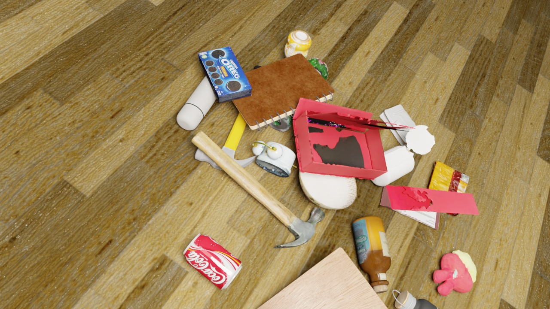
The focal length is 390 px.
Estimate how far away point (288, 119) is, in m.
0.962
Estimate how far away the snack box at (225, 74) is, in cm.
92.0
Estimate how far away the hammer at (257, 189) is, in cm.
84.9
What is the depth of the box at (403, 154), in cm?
95.5
